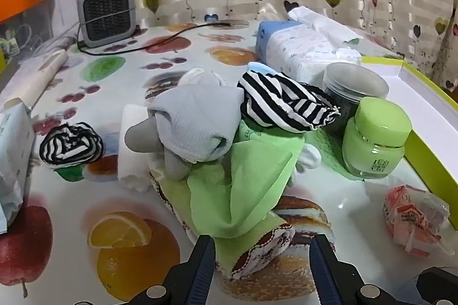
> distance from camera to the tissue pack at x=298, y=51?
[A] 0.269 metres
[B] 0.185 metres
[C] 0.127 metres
A
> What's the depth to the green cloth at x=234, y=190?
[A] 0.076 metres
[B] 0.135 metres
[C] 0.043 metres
B
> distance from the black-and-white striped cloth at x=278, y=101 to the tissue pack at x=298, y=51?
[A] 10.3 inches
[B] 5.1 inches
B
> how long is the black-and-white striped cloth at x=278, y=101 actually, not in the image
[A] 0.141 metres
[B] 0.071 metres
B
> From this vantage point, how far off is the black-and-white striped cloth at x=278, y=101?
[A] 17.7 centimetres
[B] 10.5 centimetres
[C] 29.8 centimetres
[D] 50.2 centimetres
A
